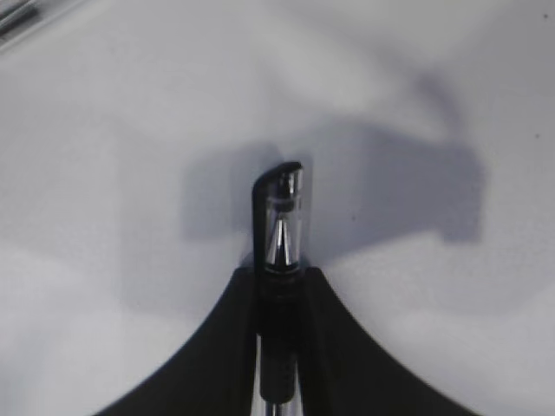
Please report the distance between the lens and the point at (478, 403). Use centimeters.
13.0 centimeters
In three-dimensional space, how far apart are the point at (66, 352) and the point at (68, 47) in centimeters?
8.6 centimeters
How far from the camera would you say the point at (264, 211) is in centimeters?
10.9 centimeters
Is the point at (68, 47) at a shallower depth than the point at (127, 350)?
Yes
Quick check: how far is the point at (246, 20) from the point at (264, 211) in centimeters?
4.6 centimeters
